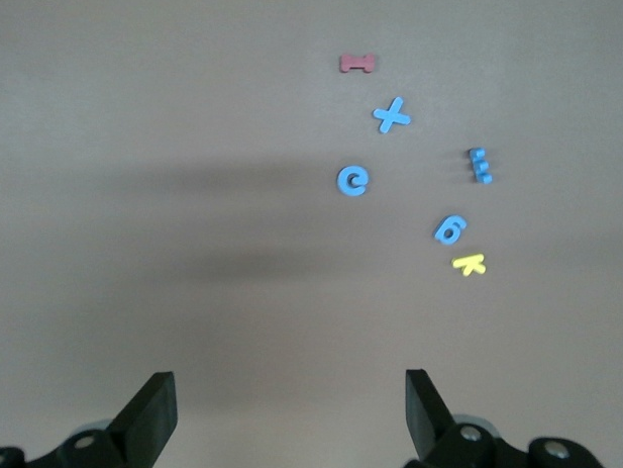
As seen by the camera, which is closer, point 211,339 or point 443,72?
point 443,72

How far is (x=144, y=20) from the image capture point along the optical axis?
387 mm

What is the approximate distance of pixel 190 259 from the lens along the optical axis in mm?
449

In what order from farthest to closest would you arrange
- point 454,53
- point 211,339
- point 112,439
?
point 211,339 → point 454,53 → point 112,439

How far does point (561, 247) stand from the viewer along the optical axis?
1.410ft

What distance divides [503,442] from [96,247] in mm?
458

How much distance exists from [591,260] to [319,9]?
39.9 cm

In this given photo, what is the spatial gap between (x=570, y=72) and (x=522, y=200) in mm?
135

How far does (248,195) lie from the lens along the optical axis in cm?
42.9

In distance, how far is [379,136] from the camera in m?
0.41

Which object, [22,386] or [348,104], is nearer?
[348,104]

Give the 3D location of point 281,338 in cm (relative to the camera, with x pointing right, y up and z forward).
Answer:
(-3.6, -12.5, 47.1)

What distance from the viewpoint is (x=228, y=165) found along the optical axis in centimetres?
42.1

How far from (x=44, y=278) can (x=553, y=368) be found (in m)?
0.62

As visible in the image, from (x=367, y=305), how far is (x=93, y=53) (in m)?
0.40

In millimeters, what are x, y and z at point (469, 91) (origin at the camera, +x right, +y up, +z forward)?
(161, 146, 395)

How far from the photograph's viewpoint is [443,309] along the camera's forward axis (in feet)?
1.49

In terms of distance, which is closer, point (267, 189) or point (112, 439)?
point (112, 439)

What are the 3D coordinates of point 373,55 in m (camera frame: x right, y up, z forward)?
(0.061, 0.177, 0.383)

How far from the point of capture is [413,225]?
43.1 cm

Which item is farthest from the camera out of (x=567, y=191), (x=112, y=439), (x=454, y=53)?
(x=567, y=191)

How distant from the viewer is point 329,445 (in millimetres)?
509

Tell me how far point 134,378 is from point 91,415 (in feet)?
0.29
